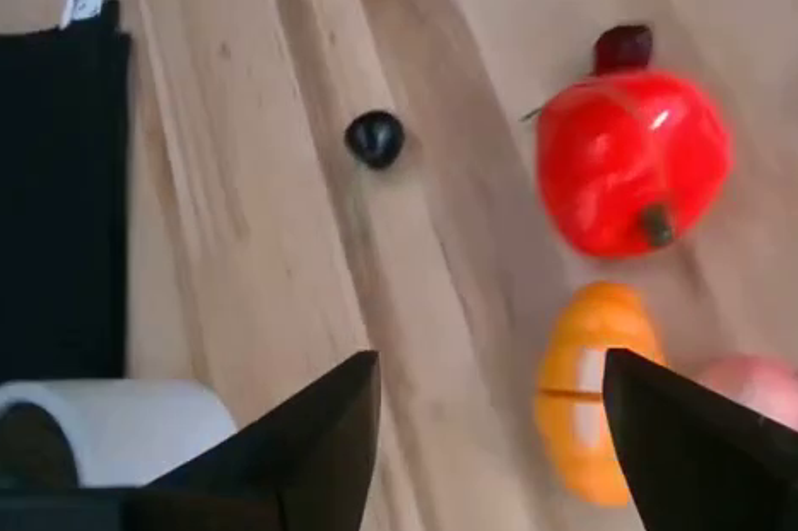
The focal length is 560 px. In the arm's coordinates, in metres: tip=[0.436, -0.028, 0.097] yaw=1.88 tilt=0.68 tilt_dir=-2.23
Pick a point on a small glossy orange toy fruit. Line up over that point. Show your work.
Small glossy orange toy fruit: pixel (604, 321)
Going straight down, the gripper lands at: (574, 375)
Error right in the picture ≈ 0.009 m
Error up in the picture ≈ 0.017 m
Picture right, in the arm's axes = (cos(yaw), sin(yaw)) = (cos(1.88), sin(1.88)) = (-0.304, 0.953)
Picture up, in the arm's axes = (-sin(yaw), cos(yaw)) = (-0.953, -0.304)
Move = error right × picture right + error up × picture up = 0.009 × (-0.304, 0.953) + 0.017 × (-0.953, -0.304) = (-0.019, 0.003) m
Target = tip + move = (0.436, -0.028) + (-0.019, 0.003) = (0.417, -0.025) m
Length of the move = √((-0.019)² + 0.003²) = 0.019 m
Lined up before moving (within 0.02 m)? 0.019 < 0.02, so yes
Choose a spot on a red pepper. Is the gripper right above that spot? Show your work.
Red pepper: pixel (634, 154)
Going straight down, the gripper lands at: (574, 375)
Error right in the picture ≈ 0.024 m
Error up in the picture ≈ 0.061 m
Picture right, in the arm's axes = (cos(yaw), sin(yaw)) = (cos(1.88), sin(1.88)) = (-0.304, 0.953)
Picture up, in the arm's axes = (-sin(yaw), cos(yaw)) = (-0.953, -0.304)
Move = error right × picture right + error up × picture up = 0.024 × (-0.304, 0.953) + 0.061 × (-0.953, -0.304) = (-0.065, 0.004) m
Target = tip + move = (0.436, -0.028) + (-0.065, 0.004) = (0.371, -0.024) m
Length of the move = √((-0.065)² + 0.004²) = 0.065 m
Lined up (within 0.02 m)? 0.065 ≥ 0.02, so no
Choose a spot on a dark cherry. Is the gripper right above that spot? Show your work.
Dark cherry: pixel (376, 132)
Going straight down, the gripper lands at: (574, 375)
Error right in the picture ≈ -0.079 m
Error up in the picture ≈ 0.099 m
Picture right, in the arm's axes = (cos(yaw), sin(yaw)) = (cos(1.88), sin(1.88)) = (-0.304, 0.953)
Picture up, in the arm's axes = (-sin(yaw), cos(yaw)) = (-0.953, -0.304)
Move = error right × picture right + error up × picture up = -0.079 × (-0.304, 0.953) + 0.099 × (-0.953, -0.304) = (-0.070, -0.105) m
Target = tip + move = (0.436, -0.028) + (-0.070, -0.105) = (0.366, -0.133) m
Length of the move = √((-0.070)² + (-0.105)²) = 0.126 m
Lined up (within 0.02 m)? 0.126 ≥ 0.02, so no
